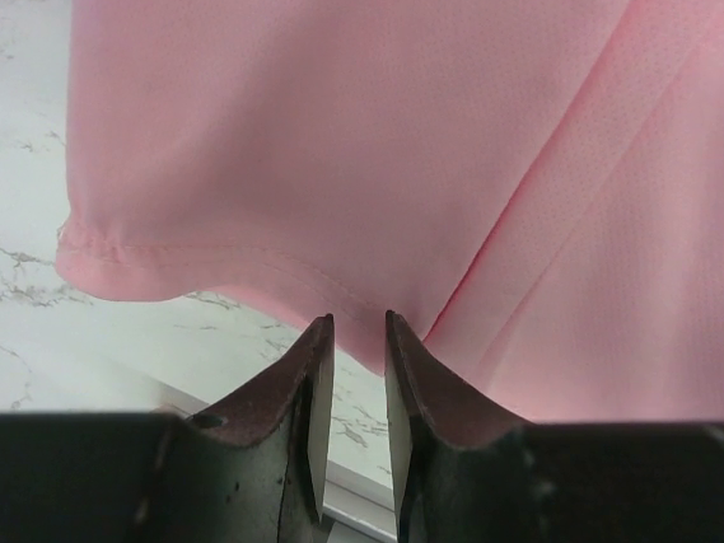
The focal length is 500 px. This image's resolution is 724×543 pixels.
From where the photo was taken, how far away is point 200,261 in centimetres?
15.4

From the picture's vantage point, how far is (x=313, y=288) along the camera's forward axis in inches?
6.31

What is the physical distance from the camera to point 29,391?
27.5cm

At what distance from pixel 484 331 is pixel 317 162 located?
69 millimetres

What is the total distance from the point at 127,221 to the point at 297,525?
0.347 feet

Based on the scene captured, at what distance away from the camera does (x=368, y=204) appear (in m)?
0.14

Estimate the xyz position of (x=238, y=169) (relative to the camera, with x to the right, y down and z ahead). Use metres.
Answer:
(-0.035, -0.029, 0.141)

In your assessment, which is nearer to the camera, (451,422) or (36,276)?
(451,422)

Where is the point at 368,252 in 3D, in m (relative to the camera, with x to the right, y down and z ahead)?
(0.002, -0.006, 0.149)

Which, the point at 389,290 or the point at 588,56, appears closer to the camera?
the point at 588,56

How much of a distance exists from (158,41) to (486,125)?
8.4cm

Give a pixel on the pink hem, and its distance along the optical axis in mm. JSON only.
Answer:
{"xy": [255, 275], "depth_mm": 160}

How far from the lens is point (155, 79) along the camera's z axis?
4.97 inches

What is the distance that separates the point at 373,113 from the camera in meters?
0.13

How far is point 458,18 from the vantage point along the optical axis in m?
0.11

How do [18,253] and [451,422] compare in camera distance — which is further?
[18,253]

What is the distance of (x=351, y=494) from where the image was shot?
21.7 cm

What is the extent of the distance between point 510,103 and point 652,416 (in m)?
0.10
